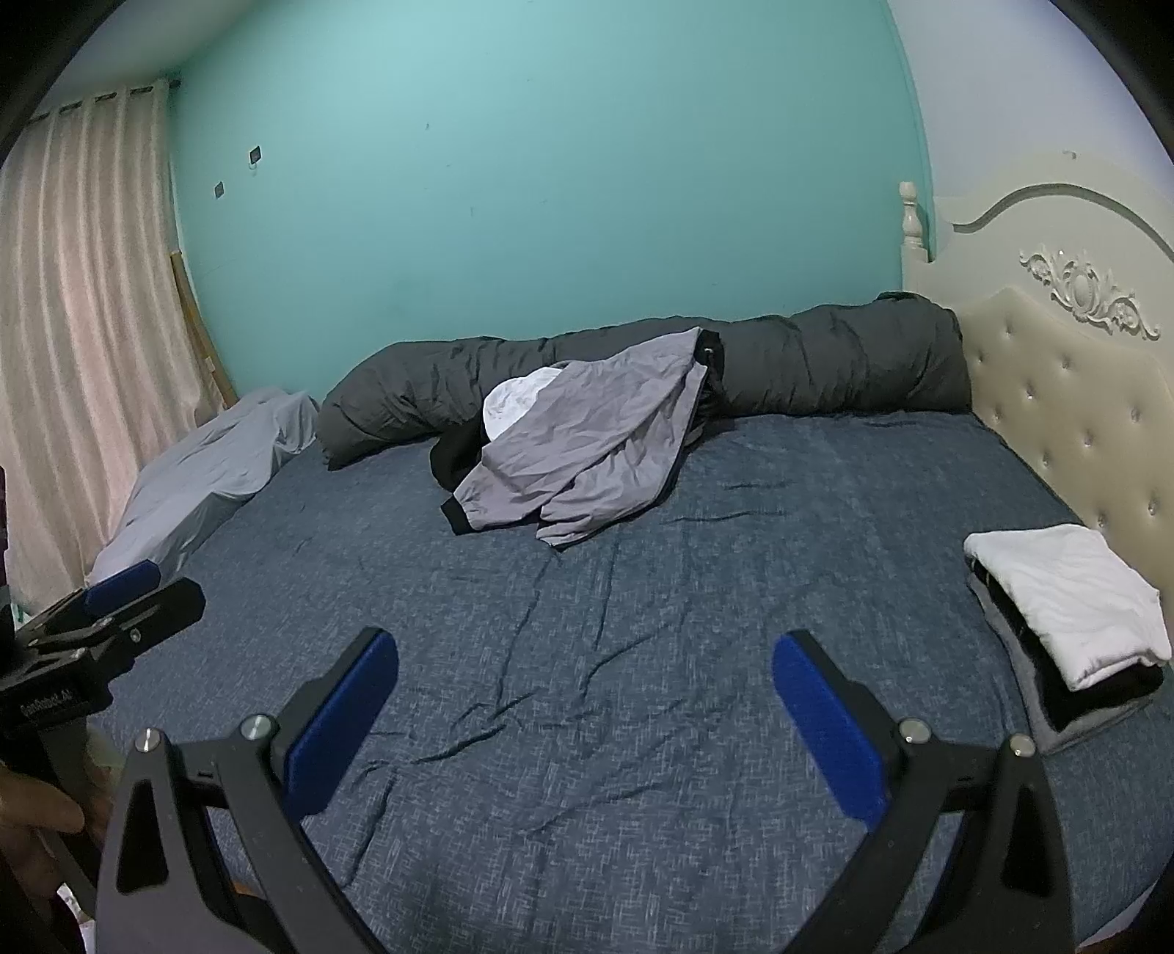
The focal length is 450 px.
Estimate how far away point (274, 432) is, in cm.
124.7
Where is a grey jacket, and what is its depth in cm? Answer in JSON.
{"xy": [596, 448], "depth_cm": 82.2}
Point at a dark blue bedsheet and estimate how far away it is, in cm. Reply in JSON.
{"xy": [585, 766], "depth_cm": 43.1}
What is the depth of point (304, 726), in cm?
6.7
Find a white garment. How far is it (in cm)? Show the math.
Position in the image: (515, 395)
Endpoints: (484, 425), (542, 367)
Apparent size = √((542 − 484)² + (425 − 367)²) = 82 px
Actual size ≈ 18.0 cm
Distance from the camera = focal length × actual size ÷ apparent size = 450 × 18.0 ÷ 82 = 98.8 cm
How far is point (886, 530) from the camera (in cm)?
60.2
